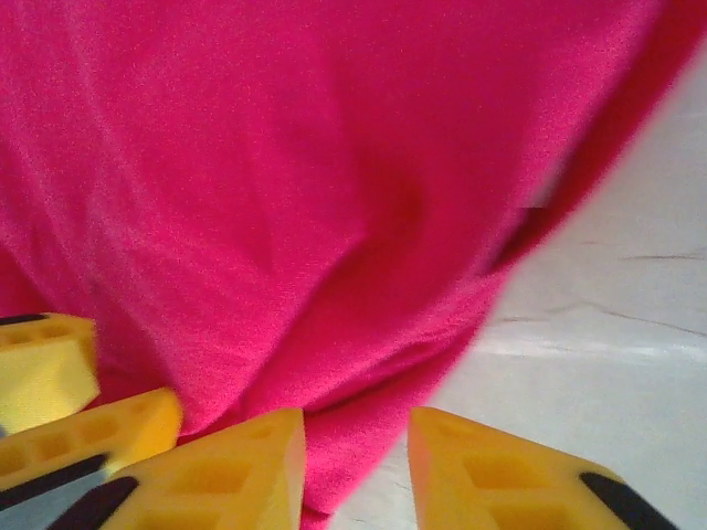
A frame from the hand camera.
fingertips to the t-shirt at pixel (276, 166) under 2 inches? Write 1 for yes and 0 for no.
0
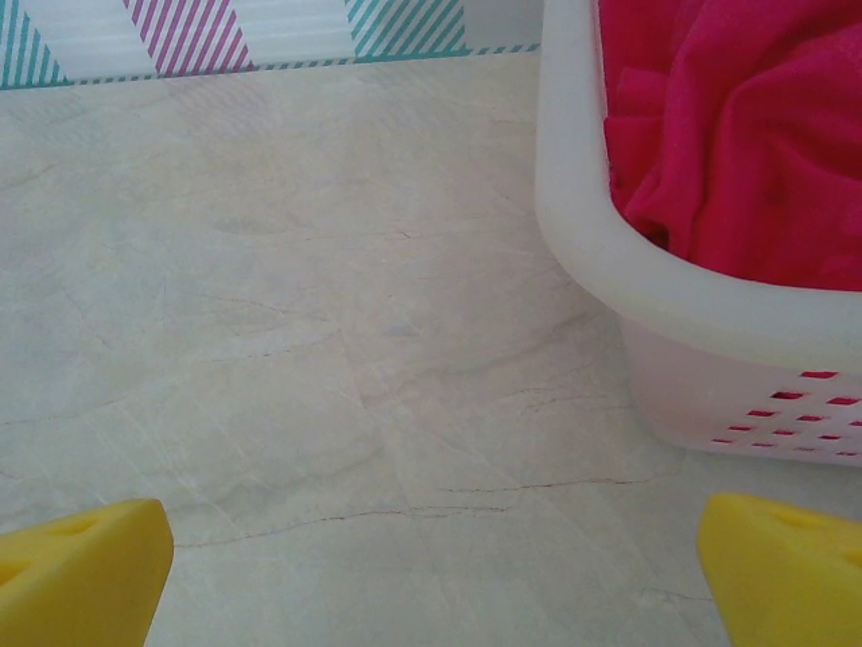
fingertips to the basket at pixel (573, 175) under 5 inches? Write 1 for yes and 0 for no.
1
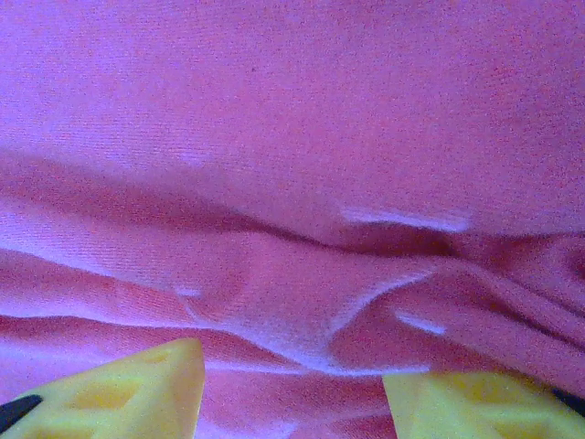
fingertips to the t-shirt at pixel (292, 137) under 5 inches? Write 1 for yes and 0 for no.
1
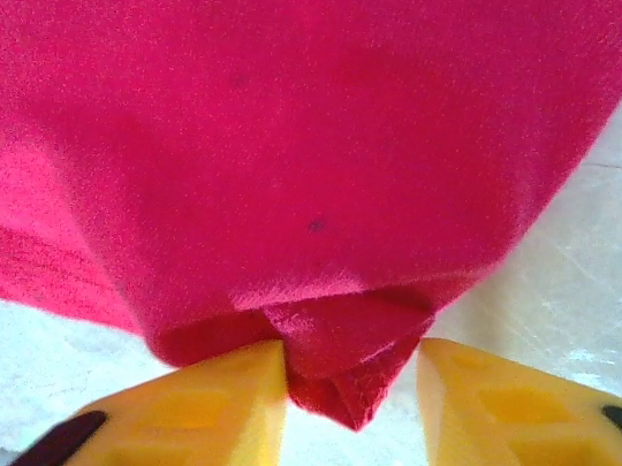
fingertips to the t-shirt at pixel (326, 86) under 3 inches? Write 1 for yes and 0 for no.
1
